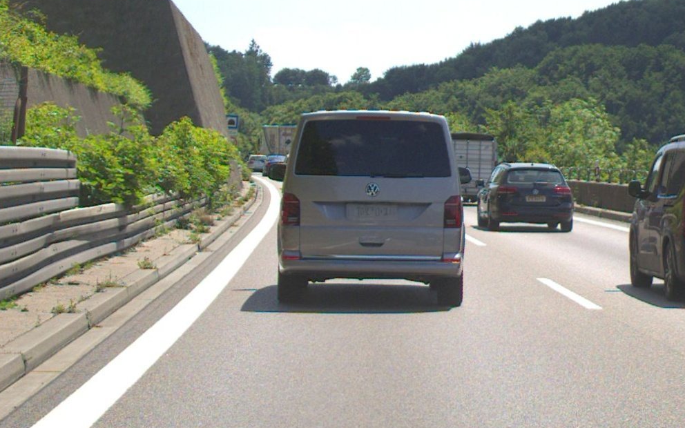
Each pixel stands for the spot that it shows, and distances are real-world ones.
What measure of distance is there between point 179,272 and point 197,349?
32.7 ft

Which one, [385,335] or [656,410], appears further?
[385,335]

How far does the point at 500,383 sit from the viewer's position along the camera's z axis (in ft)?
51.9

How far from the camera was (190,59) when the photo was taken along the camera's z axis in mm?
67427

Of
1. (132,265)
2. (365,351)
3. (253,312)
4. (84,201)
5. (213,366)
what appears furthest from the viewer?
(132,265)

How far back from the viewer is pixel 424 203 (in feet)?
74.1

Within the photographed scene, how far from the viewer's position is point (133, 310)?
72.9ft

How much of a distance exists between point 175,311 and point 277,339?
3.42 m

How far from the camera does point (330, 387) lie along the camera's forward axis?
15.4 m

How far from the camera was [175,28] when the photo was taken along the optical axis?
6739 centimetres

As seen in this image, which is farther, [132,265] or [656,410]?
[132,265]

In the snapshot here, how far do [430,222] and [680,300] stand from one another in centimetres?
409

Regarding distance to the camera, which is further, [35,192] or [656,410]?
[35,192]

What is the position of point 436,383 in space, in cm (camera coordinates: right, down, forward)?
(63, 112, 1575)

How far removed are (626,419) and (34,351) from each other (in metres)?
4.67

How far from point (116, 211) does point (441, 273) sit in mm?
6905

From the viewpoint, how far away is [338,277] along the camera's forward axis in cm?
2282

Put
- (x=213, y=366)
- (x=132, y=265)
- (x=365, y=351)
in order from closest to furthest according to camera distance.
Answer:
(x=213, y=366)
(x=365, y=351)
(x=132, y=265)

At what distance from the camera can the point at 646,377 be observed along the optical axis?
16.2 metres

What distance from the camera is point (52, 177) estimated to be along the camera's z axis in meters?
21.8

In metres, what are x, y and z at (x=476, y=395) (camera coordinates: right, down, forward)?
(0.85, 1.14, 14.97)

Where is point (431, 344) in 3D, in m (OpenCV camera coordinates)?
(0.71, 1.03, 18.90)

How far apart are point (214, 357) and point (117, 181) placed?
1341 centimetres
